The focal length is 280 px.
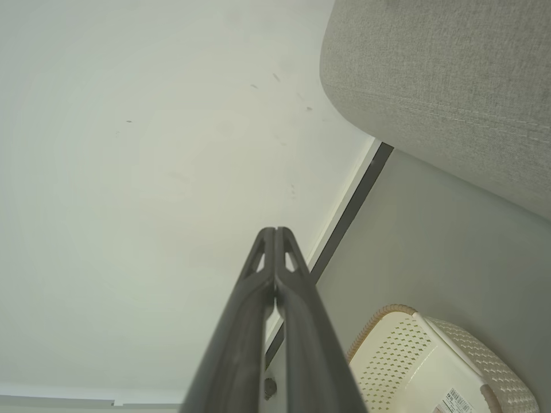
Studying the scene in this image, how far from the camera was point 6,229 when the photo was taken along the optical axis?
62.9 centimetres

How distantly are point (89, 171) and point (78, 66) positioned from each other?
0.199 meters

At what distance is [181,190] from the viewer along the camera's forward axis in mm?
661

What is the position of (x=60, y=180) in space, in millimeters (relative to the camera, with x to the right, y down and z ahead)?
(-449, -55, 605)

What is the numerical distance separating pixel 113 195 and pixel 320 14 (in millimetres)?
565

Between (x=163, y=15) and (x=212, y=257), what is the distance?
0.533 metres

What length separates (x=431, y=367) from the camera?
47.7 cm

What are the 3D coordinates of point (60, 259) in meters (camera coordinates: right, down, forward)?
(-0.524, 0.129, 0.691)

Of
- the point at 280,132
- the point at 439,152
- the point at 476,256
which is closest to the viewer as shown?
the point at 439,152

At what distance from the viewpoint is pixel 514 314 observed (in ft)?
1.257

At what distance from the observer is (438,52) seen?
0.688ft

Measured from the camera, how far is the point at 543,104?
14.4 cm

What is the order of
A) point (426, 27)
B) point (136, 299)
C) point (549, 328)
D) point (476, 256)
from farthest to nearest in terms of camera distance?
point (136, 299) → point (476, 256) → point (549, 328) → point (426, 27)

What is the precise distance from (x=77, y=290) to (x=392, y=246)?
0.812 metres

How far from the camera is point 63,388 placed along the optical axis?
0.903 metres

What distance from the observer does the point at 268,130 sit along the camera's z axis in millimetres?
630

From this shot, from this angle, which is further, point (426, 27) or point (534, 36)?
point (426, 27)

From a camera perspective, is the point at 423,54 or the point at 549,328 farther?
the point at 549,328

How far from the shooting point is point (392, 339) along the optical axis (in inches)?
18.45

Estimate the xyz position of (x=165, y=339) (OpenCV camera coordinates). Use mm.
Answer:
(-352, 423, 883)

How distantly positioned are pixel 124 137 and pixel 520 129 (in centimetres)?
62.8

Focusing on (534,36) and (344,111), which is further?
(344,111)

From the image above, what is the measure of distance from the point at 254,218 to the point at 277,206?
0.067 metres
